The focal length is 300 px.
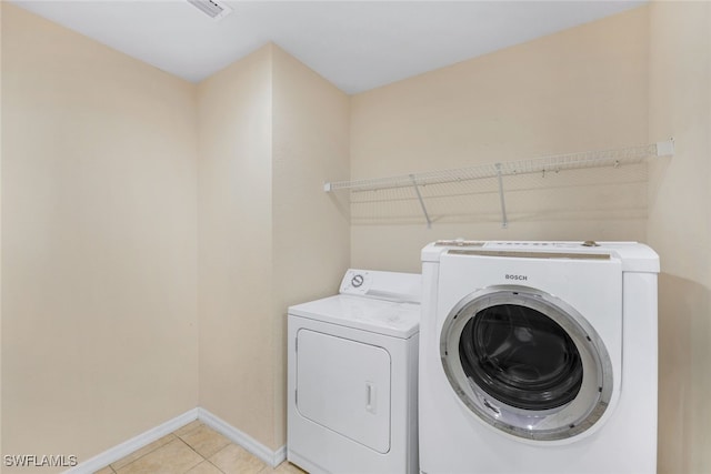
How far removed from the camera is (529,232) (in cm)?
177

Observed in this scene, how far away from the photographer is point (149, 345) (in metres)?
1.94

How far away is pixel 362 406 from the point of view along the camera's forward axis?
1.46 m

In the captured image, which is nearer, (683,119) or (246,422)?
(683,119)

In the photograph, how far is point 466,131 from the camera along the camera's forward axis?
1961 mm

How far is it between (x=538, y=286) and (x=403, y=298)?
38.8 inches

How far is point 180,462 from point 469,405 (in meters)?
1.68

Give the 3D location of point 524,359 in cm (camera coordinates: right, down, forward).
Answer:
(65, 47, 116)

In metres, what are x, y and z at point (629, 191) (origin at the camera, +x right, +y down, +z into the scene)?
(1.40, -0.23, 1.55)

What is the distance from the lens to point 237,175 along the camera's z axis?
6.38 ft

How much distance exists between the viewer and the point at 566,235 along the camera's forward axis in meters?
1.68

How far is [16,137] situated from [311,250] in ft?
5.11

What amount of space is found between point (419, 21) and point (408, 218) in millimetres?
1161

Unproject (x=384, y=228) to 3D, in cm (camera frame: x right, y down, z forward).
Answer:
(22, -7, 227)

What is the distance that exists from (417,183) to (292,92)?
101 centimetres

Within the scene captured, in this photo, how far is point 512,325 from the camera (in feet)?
3.84

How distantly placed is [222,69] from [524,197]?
6.94ft

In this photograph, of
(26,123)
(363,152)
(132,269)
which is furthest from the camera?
(363,152)

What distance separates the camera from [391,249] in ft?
7.35

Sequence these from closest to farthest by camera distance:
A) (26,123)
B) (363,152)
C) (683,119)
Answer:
(683,119) < (26,123) < (363,152)

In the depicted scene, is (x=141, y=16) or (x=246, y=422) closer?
(x=141, y=16)

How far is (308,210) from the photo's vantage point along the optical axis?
6.60 ft

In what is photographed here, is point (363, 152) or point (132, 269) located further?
point (363, 152)
